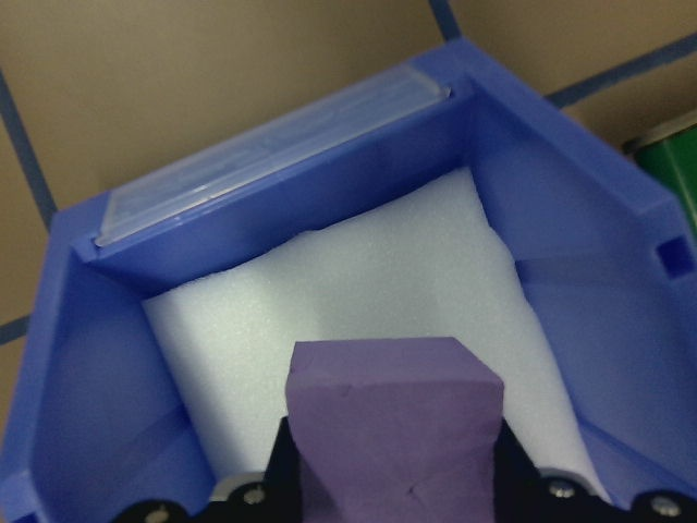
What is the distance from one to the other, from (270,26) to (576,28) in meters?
0.17

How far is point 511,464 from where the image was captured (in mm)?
122

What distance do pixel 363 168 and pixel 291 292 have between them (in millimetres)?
68

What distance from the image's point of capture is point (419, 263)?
239mm

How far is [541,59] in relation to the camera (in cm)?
27.1

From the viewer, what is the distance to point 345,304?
0.24 metres

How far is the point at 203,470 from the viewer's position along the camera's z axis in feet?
0.77

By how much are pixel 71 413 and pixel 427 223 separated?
162 mm

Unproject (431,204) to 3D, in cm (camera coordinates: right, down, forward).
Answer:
(3.7, -2.7, 23.9)

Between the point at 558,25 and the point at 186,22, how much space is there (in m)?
0.20

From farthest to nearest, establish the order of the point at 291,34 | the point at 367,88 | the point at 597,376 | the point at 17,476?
1. the point at 291,34
2. the point at 367,88
3. the point at 597,376
4. the point at 17,476

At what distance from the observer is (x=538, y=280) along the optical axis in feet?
0.72

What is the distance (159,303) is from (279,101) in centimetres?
12.2

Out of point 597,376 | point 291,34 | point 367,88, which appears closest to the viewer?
point 597,376

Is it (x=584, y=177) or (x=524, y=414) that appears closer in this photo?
(x=584, y=177)

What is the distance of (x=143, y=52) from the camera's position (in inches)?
10.71

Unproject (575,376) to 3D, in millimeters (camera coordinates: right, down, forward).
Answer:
(98, 50, 221)

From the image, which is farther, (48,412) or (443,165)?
(443,165)

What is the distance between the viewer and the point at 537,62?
10.67 inches

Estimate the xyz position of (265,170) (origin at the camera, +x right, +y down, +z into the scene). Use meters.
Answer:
(-0.035, -0.037, 0.203)

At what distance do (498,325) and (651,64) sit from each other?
16.7cm

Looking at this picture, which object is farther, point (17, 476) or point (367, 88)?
point (367, 88)

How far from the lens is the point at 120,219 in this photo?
0.676 feet
